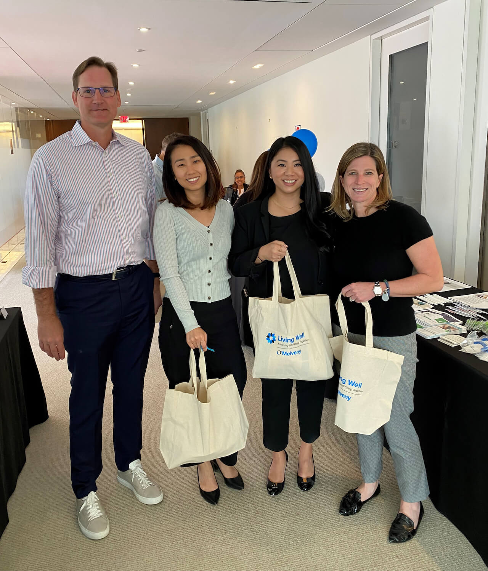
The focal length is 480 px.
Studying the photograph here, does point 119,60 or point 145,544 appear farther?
point 119,60

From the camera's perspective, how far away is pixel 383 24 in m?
4.77

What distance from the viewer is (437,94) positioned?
4090 mm

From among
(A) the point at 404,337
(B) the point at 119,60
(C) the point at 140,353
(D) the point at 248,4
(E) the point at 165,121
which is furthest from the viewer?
(E) the point at 165,121

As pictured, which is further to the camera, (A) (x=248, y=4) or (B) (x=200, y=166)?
(A) (x=248, y=4)

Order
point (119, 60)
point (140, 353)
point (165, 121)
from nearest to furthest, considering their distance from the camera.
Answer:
point (140, 353) → point (119, 60) → point (165, 121)

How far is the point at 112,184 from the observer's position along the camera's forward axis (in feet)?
6.63

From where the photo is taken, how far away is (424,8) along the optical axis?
165 inches

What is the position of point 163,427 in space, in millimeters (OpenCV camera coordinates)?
(-329, 581, 1963)

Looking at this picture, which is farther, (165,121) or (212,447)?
(165,121)

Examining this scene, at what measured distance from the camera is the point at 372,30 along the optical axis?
4.97m

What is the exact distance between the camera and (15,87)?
8.52 metres

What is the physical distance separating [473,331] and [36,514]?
2224mm

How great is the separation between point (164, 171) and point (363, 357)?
3.62ft

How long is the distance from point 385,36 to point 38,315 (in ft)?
15.6

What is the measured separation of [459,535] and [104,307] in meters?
1.80

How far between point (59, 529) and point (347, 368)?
1491mm

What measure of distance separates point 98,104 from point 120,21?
315 centimetres

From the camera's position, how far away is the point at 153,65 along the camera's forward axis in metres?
6.86

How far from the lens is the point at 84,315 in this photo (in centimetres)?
200

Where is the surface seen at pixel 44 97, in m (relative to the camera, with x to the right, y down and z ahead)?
(-4.21, -3.95, 10.07)

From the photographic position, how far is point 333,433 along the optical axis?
2.90m

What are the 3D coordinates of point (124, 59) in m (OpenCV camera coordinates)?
(-1.58, -2.98, 6.30)
